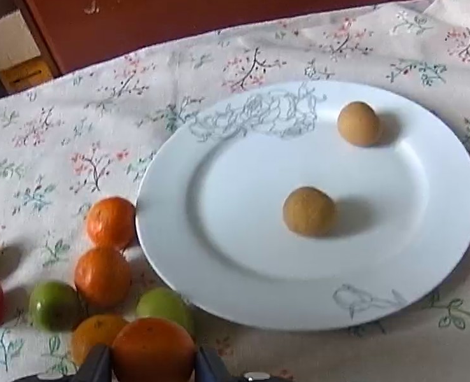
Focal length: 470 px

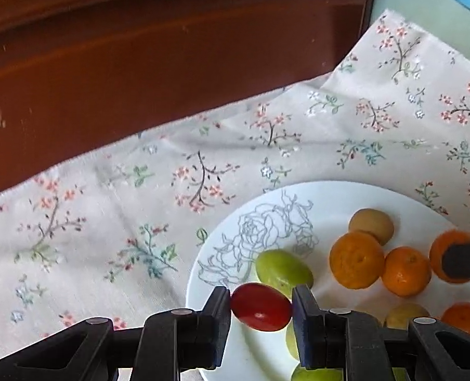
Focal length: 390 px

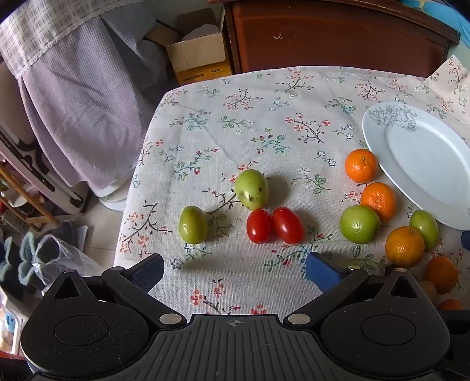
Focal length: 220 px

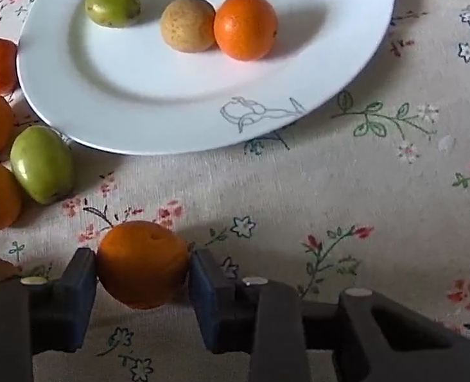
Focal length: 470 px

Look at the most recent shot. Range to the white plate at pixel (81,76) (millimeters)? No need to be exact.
226
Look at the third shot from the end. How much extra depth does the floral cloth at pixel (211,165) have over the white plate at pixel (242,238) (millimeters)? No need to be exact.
55
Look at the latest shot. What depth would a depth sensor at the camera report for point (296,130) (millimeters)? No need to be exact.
196
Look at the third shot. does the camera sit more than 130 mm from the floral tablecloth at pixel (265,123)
Yes
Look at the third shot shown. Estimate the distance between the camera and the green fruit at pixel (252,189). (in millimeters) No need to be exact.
169
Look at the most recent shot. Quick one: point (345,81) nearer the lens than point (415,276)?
No
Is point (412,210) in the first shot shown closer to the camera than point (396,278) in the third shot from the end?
No
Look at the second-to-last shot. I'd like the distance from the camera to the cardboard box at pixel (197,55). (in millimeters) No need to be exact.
389
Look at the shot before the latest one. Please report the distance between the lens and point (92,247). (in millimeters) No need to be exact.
569
